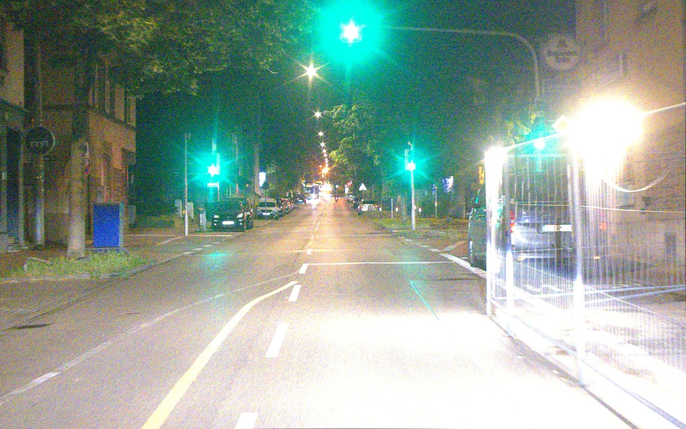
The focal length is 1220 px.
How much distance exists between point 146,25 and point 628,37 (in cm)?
1174

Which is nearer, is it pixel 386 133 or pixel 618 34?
pixel 618 34

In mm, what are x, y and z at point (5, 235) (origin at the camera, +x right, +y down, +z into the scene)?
(-8219, 608, 30022)

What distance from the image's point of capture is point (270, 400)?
9.09 m

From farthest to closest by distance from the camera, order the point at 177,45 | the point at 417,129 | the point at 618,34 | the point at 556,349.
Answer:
the point at 417,129, the point at 618,34, the point at 177,45, the point at 556,349

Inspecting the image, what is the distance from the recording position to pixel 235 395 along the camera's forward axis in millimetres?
9380

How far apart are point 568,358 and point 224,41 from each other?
1650 centimetres

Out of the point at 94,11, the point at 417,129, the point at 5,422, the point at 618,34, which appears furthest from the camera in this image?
the point at 417,129

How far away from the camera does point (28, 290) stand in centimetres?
2083

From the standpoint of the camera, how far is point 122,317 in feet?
54.3

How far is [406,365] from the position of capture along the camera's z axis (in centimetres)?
1102

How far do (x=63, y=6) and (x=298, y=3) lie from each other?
18.1 feet

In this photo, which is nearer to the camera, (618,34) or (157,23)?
(157,23)

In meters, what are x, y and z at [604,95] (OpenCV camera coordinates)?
(6.64, -2.86, 30.81)

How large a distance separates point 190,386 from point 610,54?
22.3 m

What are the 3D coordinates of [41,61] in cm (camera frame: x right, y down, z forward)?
(-938, -463, 3840)

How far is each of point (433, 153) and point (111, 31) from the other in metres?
39.3

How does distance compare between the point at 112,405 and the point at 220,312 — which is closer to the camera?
the point at 112,405

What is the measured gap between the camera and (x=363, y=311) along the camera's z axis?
53.4 ft

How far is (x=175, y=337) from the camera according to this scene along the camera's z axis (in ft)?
44.8

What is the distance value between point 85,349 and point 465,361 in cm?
412

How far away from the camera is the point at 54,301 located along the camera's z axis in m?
19.2

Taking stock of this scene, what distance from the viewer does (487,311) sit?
53.0ft
